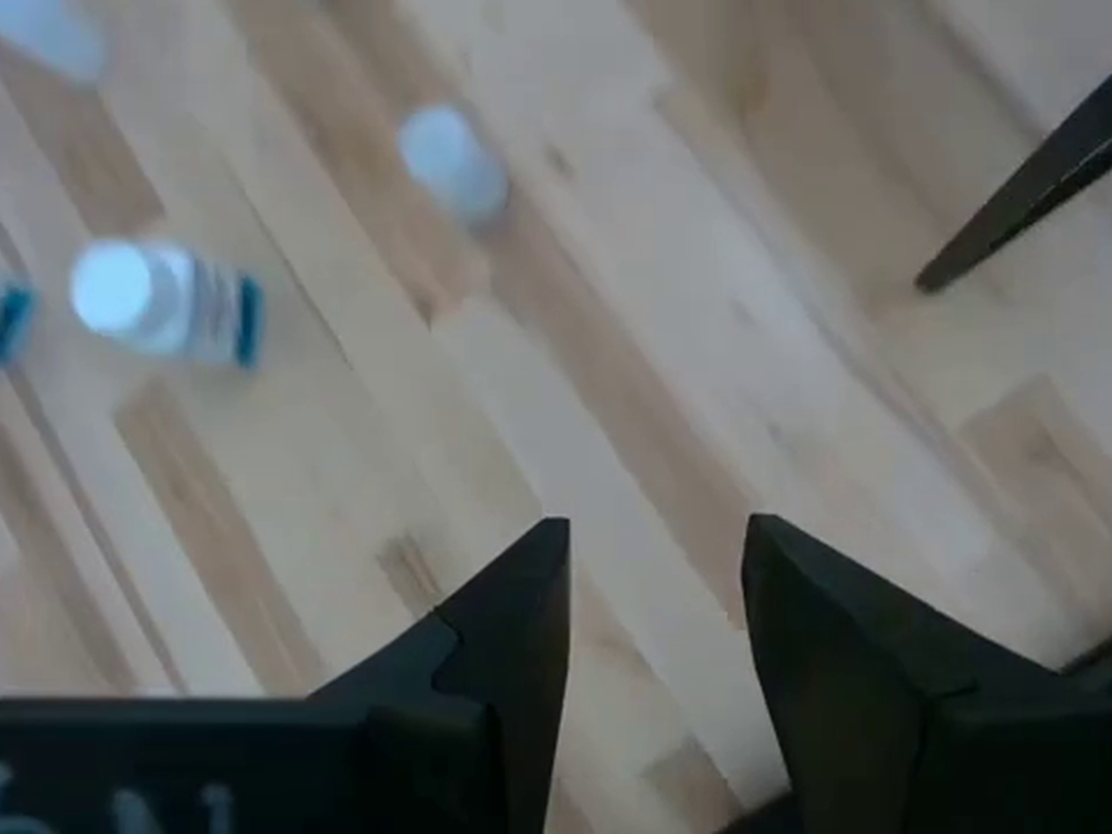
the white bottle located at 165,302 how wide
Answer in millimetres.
~49 mm

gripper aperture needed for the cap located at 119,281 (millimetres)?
~42 mm

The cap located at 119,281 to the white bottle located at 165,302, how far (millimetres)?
~19 mm

